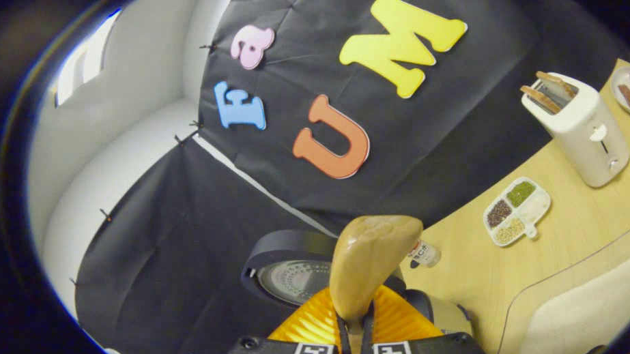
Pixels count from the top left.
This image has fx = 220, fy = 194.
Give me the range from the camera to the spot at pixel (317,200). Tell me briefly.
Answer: Roughly 0.985 meters.
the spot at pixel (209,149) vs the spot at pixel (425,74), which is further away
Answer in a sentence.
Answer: The more distant is the spot at pixel (209,149).
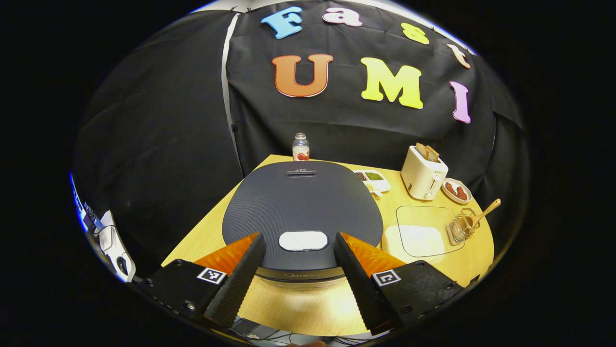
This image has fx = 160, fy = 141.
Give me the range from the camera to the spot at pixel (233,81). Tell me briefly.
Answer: Roughly 0.661 meters.
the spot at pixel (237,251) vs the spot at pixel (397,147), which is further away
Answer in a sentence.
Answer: The more distant is the spot at pixel (397,147).
